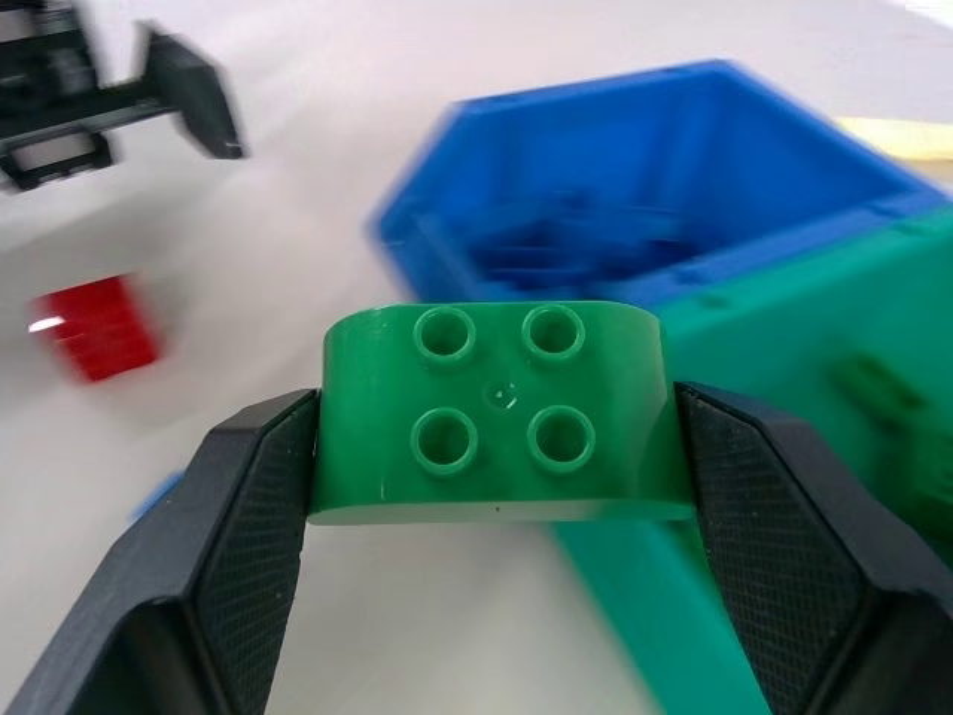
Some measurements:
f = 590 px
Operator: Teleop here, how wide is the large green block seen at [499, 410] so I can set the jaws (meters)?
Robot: 0.033m
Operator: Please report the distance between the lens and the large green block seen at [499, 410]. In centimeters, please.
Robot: 8.9cm
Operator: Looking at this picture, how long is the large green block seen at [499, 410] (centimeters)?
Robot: 5.7cm
